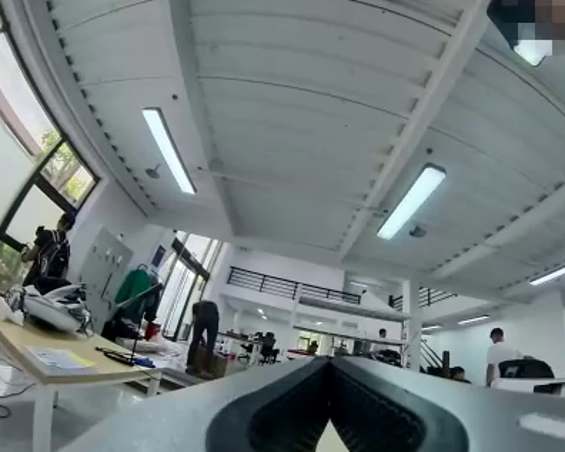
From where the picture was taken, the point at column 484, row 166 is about 1485 mm away.
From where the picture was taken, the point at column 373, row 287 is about 5177 mm away.
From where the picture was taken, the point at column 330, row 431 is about 706 mm away.
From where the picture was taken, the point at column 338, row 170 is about 2198 mm away.
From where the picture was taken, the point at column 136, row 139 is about 2582 mm away.
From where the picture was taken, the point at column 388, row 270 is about 3450 mm away.
